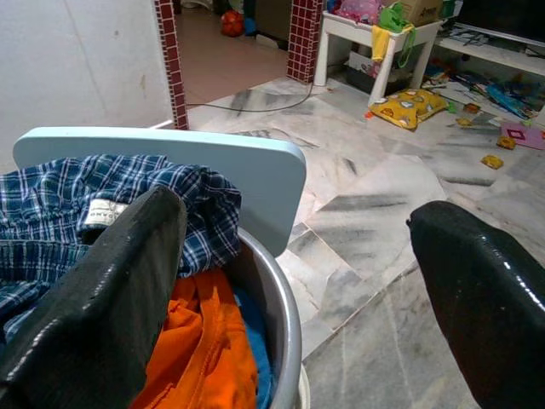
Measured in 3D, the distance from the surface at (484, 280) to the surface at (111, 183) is 32 centimetres.
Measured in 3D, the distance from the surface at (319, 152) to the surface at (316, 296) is 69 centimetres.
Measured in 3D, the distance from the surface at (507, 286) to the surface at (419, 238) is 3 centimetres.
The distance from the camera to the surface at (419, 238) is 10 centimetres.
